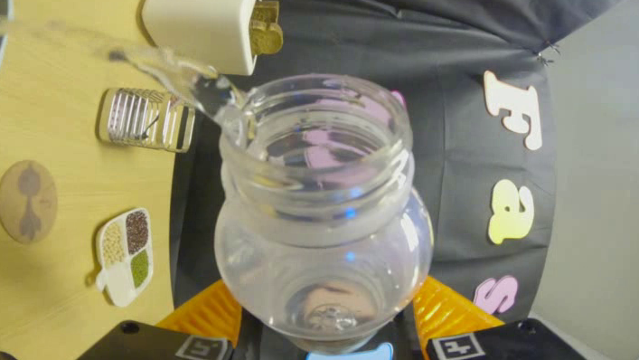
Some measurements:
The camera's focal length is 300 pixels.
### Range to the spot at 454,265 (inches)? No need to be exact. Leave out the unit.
32

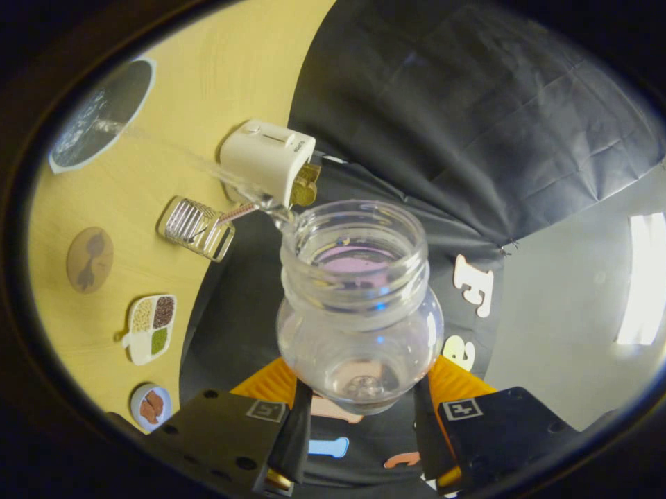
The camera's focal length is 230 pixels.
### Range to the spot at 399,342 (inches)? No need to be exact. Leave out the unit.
3

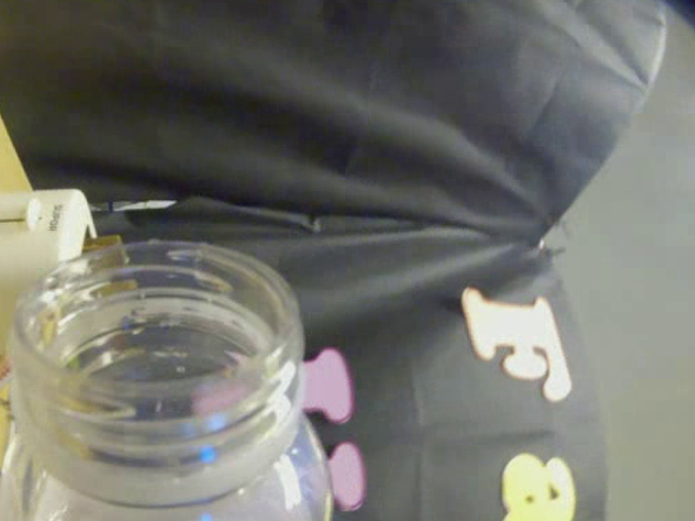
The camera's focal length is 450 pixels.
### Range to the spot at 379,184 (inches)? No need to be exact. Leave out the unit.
41

